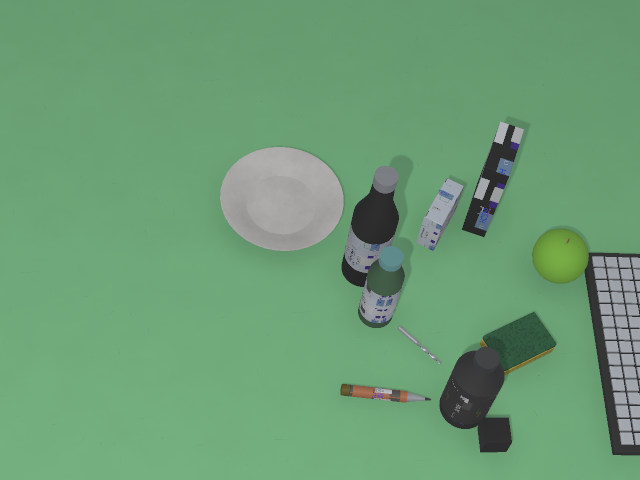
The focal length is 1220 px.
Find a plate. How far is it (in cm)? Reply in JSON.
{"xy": [281, 198], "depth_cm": 174.0}
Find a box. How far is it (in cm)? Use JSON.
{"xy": [493, 178], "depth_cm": 162.5}
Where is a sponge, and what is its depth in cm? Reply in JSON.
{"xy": [520, 342], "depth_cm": 163.4}
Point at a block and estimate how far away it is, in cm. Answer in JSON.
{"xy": [494, 435], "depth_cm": 155.0}
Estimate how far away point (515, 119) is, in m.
1.860
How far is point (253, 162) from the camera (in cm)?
175.2
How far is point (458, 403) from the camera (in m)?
1.534
